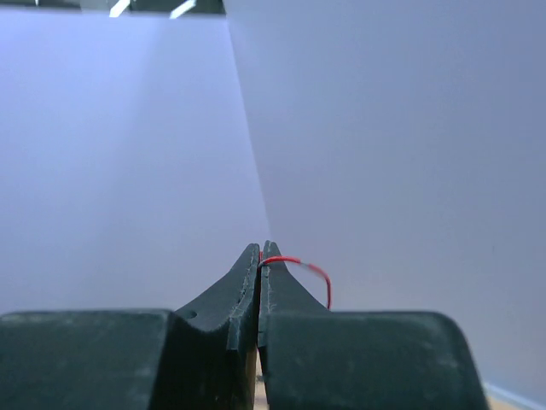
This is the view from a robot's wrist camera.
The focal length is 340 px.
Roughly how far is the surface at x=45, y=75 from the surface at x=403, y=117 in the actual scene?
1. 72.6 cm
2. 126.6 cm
1. 72.6 cm
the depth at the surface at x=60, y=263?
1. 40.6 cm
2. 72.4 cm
2. 72.4 cm
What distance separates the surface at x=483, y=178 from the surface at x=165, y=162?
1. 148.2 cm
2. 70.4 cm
2. 70.4 cm
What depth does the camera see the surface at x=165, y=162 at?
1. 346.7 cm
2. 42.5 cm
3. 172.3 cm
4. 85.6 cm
4. 85.6 cm
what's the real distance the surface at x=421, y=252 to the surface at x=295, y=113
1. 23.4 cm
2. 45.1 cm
2. 45.1 cm
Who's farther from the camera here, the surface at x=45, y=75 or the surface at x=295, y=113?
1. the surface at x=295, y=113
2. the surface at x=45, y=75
1. the surface at x=295, y=113
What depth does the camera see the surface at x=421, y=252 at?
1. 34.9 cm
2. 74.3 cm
2. 74.3 cm
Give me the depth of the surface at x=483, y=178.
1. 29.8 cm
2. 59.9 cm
2. 59.9 cm
